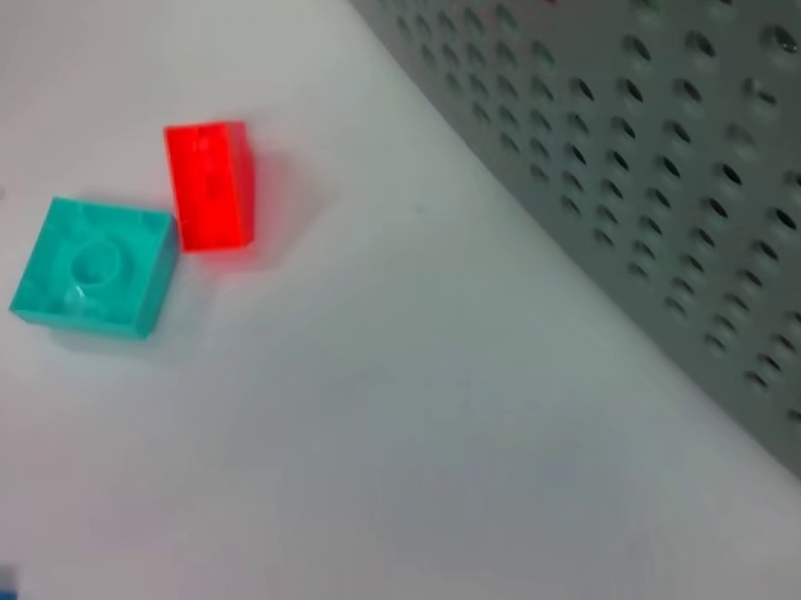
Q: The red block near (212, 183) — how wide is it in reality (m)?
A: 0.021 m.
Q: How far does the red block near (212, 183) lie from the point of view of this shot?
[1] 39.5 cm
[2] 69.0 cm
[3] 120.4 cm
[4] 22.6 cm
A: [4]
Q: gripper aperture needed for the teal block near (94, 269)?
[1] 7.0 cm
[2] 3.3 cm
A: [2]
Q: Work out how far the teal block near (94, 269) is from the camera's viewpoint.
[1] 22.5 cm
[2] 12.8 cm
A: [1]
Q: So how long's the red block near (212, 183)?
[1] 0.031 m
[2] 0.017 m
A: [1]
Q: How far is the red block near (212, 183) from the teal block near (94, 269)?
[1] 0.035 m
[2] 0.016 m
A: [1]
